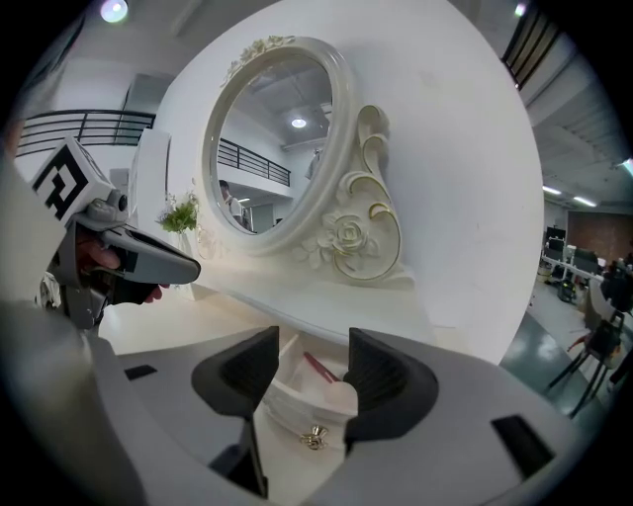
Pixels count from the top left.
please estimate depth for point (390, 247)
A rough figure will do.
Its depth is about 23 centimetres.
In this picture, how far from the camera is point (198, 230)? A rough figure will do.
Estimated at 47 centimetres.
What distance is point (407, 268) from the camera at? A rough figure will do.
23 centimetres, roughly.
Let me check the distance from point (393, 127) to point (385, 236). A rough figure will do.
I get 19 centimetres.
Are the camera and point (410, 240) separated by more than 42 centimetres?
no
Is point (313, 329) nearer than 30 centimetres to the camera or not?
yes
